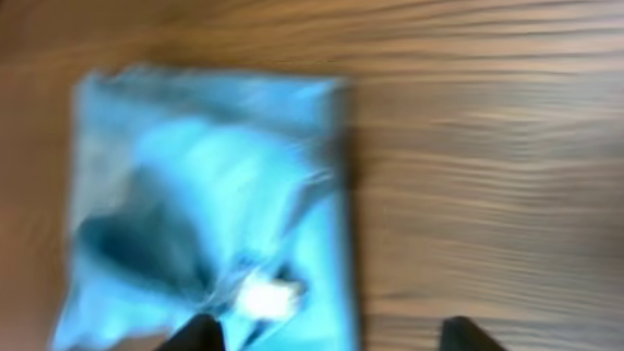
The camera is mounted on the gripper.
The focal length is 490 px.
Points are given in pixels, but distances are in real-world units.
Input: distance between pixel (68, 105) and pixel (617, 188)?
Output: 16.3 inches
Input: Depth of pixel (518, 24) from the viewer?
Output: 8.4 inches
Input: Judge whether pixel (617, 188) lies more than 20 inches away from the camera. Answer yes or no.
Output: no
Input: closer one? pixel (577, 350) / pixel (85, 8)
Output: pixel (577, 350)
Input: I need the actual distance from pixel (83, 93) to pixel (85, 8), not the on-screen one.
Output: 3.4 inches
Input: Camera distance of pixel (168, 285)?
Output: 12.4 inches
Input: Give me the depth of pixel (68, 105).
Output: 16.9 inches
